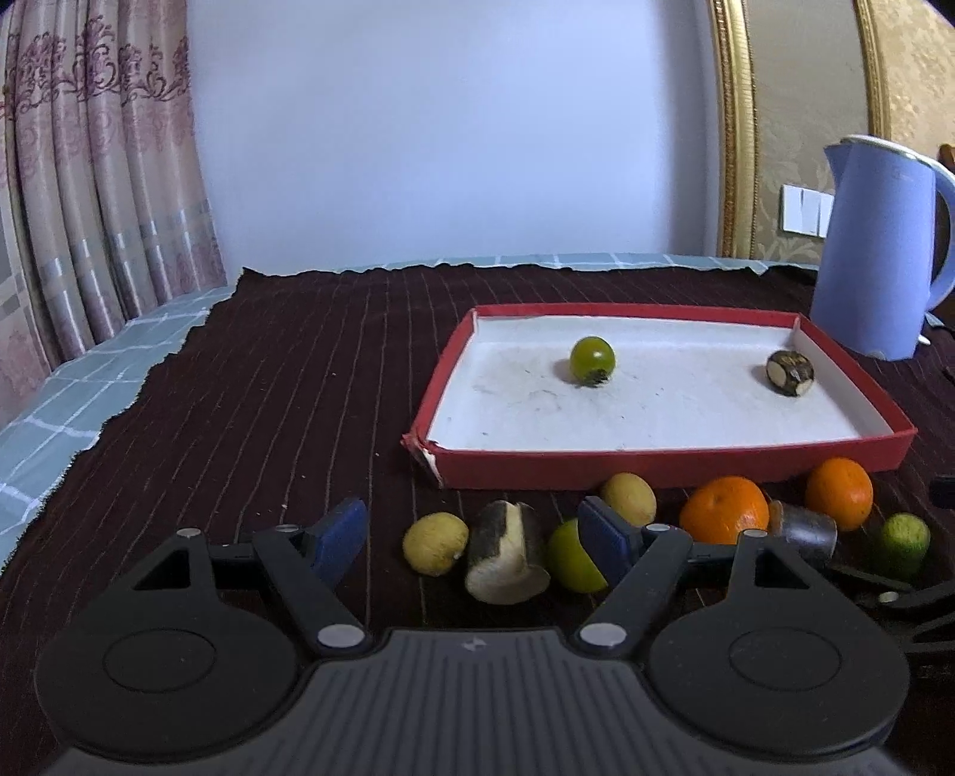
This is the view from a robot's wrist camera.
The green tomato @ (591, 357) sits 304 mm from the camera.
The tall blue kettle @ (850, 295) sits 332 mm from the camera.
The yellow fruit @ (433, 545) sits 182 mm from the camera.
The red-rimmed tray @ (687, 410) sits 281 mm from the camera.
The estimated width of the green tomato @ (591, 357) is 32 mm.
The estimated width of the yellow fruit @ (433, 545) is 24 mm.
